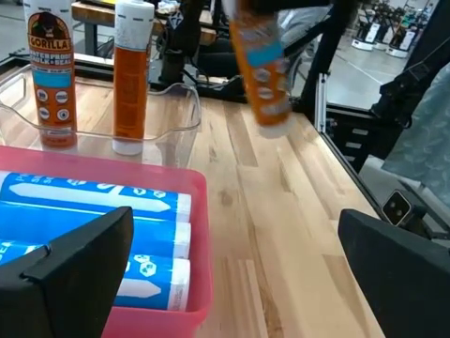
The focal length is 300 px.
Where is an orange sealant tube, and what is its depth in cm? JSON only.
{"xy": [58, 81], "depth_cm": 37.4}
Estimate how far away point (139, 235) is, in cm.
30.4
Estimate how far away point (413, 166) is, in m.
2.621
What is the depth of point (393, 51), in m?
4.162
